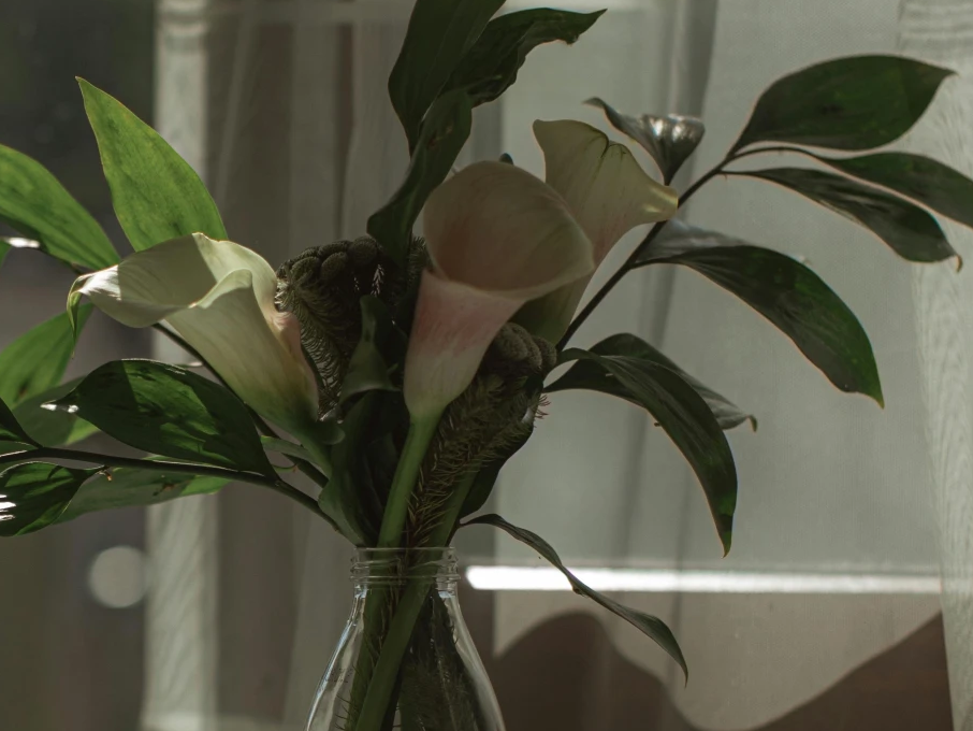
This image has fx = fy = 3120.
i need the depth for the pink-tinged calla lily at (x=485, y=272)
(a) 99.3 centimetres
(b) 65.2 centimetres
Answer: a
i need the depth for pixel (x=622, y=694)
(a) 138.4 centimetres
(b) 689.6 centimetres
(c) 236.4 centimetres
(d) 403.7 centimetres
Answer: a
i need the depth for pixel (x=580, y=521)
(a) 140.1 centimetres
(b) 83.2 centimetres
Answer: a
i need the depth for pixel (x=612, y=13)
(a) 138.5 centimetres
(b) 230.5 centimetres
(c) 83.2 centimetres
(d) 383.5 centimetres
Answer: a
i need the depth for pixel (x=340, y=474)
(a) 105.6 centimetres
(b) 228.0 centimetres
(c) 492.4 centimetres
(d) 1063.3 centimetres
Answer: a
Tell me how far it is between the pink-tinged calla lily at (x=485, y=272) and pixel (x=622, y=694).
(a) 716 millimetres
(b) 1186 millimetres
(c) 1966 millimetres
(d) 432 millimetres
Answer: d
